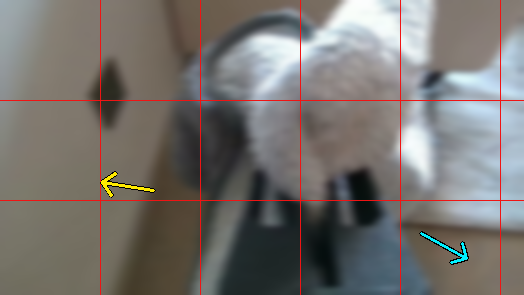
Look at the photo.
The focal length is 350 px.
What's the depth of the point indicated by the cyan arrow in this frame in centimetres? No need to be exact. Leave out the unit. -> 77
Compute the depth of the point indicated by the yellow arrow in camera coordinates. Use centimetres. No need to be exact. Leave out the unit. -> 56
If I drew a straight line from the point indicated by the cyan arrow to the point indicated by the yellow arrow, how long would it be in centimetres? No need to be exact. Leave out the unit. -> 75
